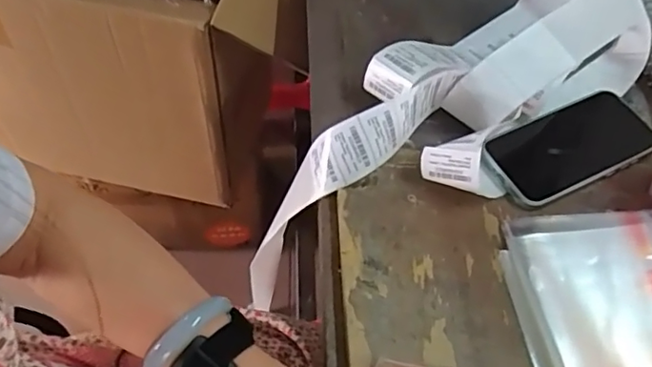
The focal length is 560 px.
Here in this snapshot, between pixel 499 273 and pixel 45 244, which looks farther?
pixel 499 273

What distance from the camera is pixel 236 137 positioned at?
3.283ft

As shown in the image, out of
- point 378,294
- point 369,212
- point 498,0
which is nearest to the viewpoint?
point 378,294

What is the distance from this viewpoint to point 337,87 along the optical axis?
21.54 inches

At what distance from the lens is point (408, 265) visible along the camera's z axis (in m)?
0.446

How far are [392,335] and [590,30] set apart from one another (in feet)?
1.233

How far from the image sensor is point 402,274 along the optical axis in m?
0.441

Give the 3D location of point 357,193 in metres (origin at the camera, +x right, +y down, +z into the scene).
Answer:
(0.028, 0.009, 0.487)

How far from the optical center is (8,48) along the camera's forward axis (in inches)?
28.93

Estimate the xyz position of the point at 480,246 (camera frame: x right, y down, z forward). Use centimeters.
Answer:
(12.6, 5.2, 46.2)

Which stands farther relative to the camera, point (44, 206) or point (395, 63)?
point (395, 63)

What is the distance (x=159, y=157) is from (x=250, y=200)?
0.963 ft

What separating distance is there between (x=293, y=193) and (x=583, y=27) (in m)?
0.331

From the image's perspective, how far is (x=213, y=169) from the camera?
0.859 meters

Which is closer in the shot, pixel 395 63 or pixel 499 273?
pixel 499 273

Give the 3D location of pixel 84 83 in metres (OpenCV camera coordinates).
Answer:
(-0.326, -0.135, 0.763)

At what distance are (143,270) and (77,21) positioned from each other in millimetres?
437

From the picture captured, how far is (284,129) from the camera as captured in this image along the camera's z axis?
1.488 metres

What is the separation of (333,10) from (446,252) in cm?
31.9

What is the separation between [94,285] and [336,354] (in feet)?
0.582

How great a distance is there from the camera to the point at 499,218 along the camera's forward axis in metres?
0.476

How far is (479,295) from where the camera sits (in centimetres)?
43.6

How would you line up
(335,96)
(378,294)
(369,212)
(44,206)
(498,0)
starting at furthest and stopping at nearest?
(498,0), (335,96), (369,212), (378,294), (44,206)
